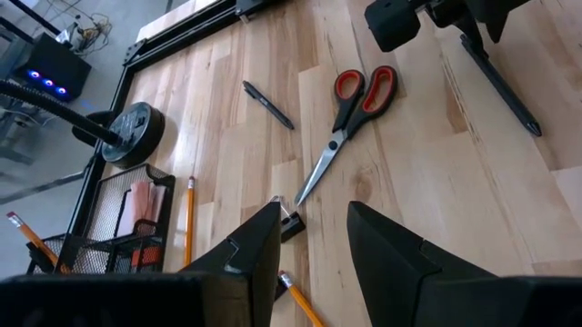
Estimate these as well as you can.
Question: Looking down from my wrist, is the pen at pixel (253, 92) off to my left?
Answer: Yes.

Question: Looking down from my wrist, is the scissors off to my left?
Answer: No.

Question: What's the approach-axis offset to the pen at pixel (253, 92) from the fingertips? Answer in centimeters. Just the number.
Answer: 36.2

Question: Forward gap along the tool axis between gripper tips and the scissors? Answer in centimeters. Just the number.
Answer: 25.1

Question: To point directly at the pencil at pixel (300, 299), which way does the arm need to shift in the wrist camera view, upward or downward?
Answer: down

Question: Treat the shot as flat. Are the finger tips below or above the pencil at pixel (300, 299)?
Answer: Above.

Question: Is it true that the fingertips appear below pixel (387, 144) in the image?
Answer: Yes.

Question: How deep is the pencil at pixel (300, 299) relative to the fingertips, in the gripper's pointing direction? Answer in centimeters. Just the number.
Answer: 12.6

